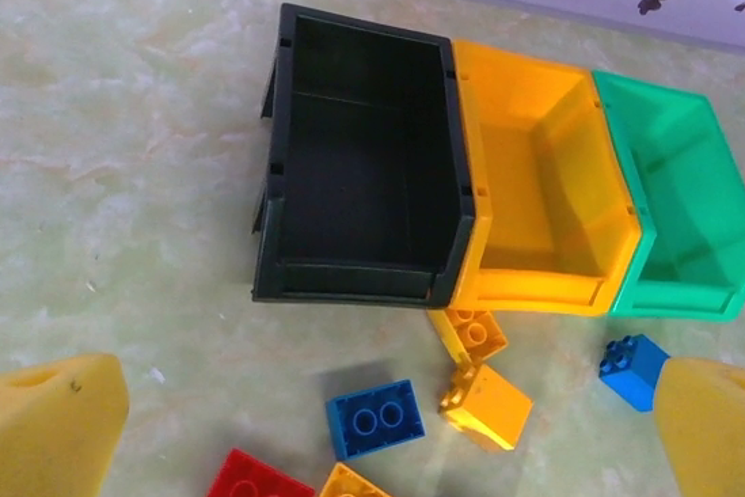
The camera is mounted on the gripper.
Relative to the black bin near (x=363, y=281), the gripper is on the right.
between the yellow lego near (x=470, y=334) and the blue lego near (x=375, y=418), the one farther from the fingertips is the yellow lego.
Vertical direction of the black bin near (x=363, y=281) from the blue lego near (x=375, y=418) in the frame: up
